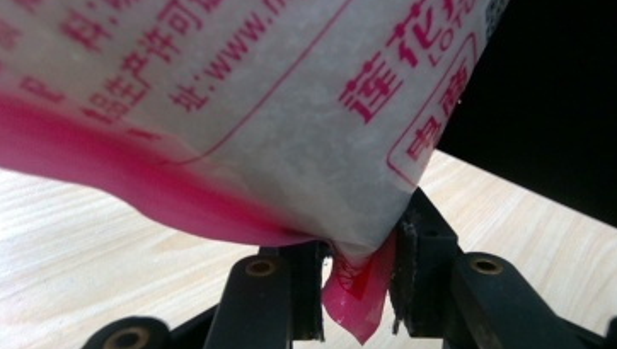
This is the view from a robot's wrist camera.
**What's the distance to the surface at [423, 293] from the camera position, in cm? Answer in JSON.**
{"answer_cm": 7}

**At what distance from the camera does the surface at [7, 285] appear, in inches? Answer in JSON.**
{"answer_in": 6}

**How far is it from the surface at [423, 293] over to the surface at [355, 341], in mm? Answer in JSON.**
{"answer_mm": 95}

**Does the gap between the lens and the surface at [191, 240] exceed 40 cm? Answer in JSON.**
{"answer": false}

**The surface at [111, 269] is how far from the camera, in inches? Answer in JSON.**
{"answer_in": 7}

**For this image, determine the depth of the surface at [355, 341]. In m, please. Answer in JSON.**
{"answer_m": 0.16}

